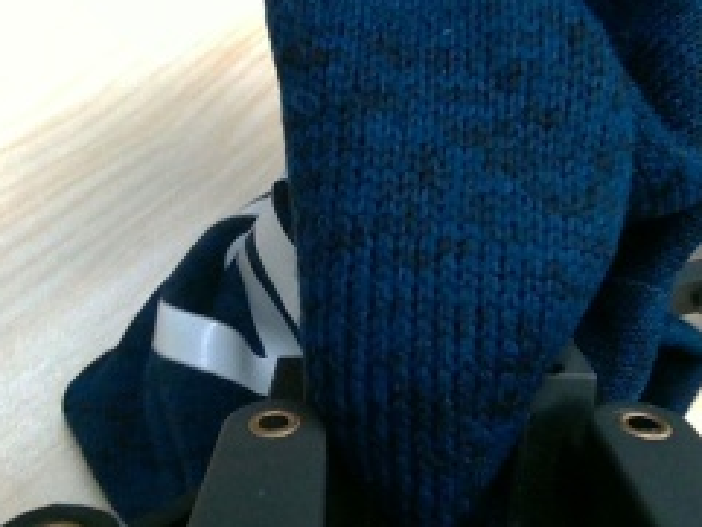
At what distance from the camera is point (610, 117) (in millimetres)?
77

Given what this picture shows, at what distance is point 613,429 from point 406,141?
0.136 feet

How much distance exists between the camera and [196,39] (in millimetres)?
243

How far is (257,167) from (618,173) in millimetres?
154

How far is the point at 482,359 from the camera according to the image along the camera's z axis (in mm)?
73

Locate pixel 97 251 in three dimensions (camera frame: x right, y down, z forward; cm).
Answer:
(-7.0, -0.3, 17.7)

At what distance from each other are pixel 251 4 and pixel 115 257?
0.142 meters

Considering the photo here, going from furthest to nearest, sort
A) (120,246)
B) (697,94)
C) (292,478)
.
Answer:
(120,246)
(697,94)
(292,478)

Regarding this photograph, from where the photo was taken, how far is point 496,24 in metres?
0.079

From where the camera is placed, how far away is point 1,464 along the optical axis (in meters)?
0.138

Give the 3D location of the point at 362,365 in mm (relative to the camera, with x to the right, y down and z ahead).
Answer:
(1, 12, 75)

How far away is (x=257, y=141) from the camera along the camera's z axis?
223 mm

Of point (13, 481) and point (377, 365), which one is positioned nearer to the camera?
point (377, 365)

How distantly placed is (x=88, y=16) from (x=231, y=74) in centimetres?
5.3

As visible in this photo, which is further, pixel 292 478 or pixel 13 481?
pixel 13 481

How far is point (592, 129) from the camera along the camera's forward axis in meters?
0.077

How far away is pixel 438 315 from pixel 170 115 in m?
0.169

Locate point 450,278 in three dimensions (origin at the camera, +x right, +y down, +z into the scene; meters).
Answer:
(0.012, 0.002, 0.073)

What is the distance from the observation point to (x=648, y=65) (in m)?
0.106

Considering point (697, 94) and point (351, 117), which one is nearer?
point (351, 117)

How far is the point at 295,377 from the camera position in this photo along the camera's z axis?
0.091m

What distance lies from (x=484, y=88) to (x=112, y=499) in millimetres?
106

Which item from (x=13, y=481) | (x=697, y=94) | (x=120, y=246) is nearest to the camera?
(x=697, y=94)
